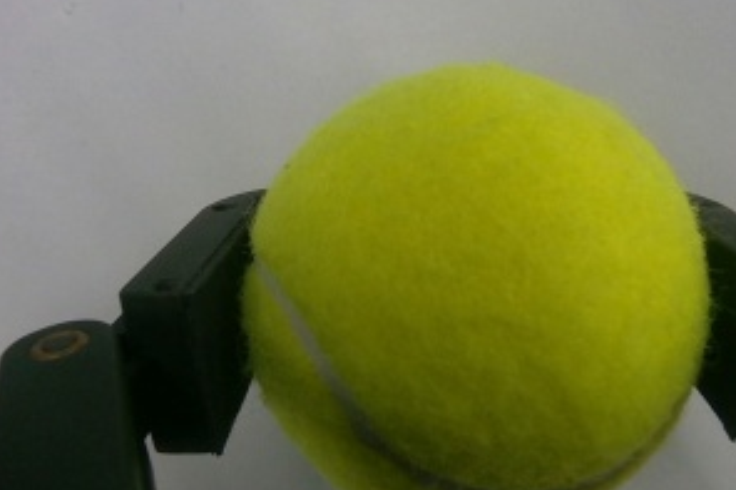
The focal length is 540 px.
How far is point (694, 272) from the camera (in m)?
0.074
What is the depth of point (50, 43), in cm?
13.7
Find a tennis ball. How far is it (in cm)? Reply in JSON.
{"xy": [476, 294], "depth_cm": 6.2}
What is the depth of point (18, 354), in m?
0.067
